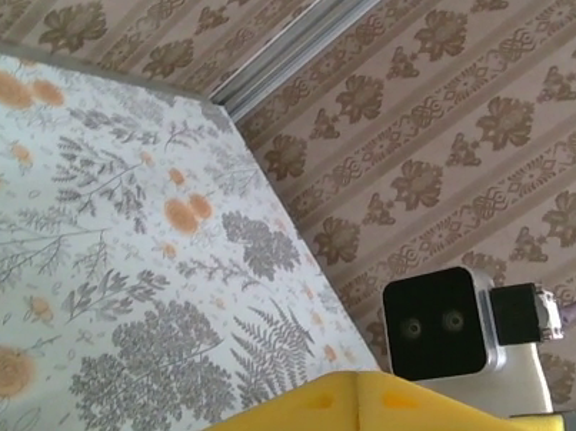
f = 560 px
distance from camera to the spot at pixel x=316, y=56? 770mm
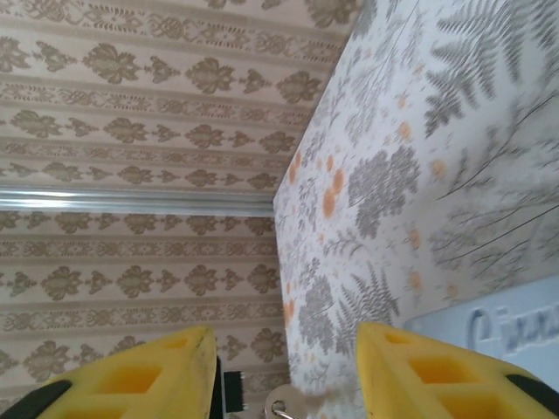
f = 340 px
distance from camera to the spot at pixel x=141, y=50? 453mm
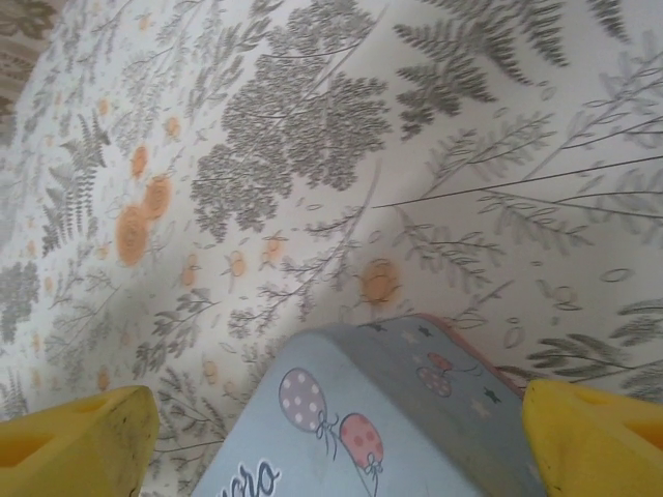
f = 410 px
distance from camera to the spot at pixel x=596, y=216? 136mm
